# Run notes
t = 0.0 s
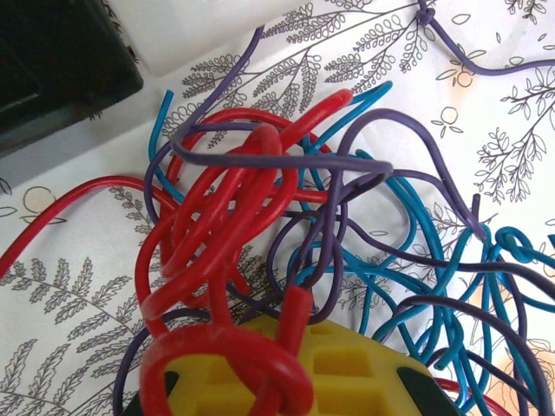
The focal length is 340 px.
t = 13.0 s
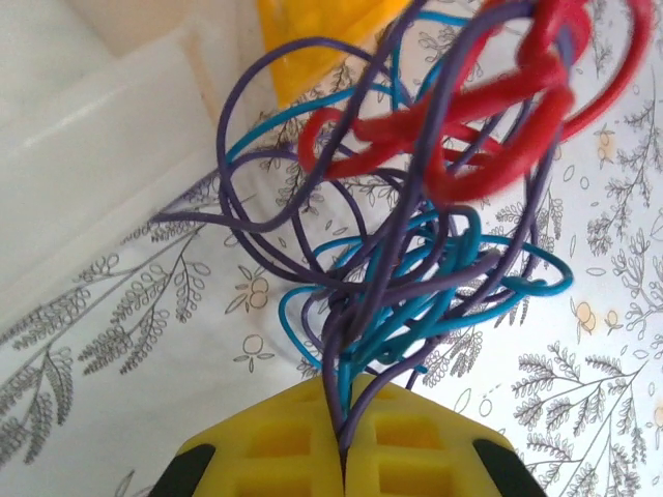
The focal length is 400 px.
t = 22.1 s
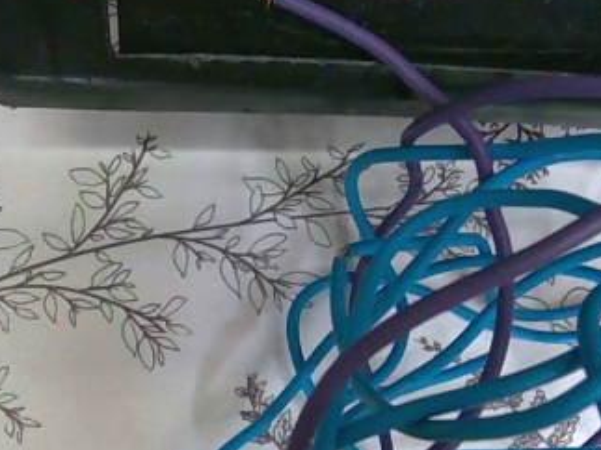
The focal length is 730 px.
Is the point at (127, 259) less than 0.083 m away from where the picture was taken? No.
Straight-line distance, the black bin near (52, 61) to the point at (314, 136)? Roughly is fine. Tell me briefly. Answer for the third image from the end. I get 0.06 m.
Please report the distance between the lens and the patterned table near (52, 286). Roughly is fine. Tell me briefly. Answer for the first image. Around 0.09 m.
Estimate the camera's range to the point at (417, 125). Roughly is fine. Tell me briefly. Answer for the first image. Estimated at 0.10 m.
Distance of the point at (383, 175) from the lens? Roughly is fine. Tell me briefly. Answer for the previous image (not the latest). The camera is 0.14 m from the point at (383, 175).
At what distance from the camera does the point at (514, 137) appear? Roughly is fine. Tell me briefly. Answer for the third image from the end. Around 0.11 m.
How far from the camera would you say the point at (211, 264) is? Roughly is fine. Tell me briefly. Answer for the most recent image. Maybe 0.11 m.
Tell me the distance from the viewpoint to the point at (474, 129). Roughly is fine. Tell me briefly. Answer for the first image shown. The camera is 0.11 m from the point at (474, 129).
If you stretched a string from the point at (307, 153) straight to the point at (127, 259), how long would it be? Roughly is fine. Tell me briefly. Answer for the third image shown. Estimated: 0.03 m.
